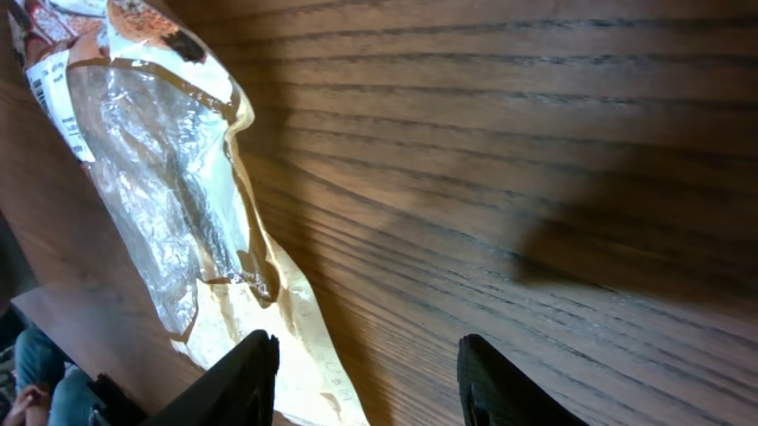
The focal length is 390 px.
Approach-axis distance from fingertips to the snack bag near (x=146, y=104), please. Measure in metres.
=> 0.054 meters from the fingertips.
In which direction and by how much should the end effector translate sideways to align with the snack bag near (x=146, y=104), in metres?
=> Around 0.075 meters left.
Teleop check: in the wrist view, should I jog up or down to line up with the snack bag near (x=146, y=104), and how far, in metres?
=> Roughly 0.051 meters up.
